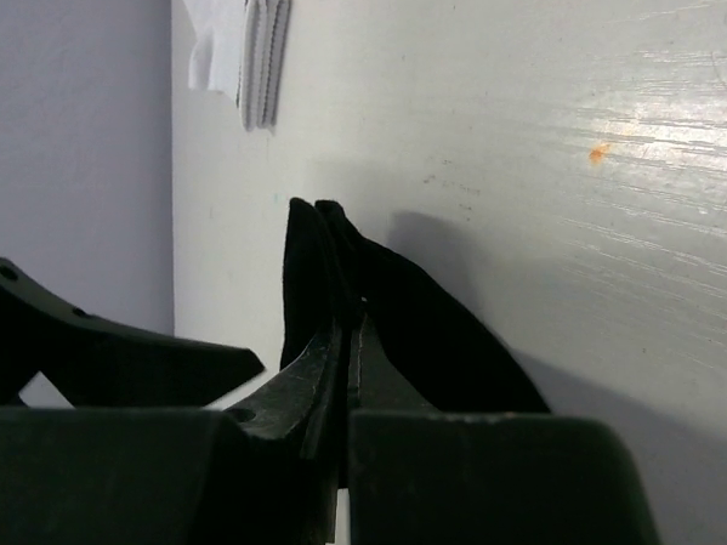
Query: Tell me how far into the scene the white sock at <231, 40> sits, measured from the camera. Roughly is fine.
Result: Estimated at 317 mm.
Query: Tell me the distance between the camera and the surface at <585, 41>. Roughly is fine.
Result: Depth: 105 mm.
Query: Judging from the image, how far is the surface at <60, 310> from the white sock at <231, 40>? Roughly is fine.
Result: Just about 210 mm.
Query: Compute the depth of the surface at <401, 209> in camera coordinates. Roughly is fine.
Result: Depth: 172 mm.
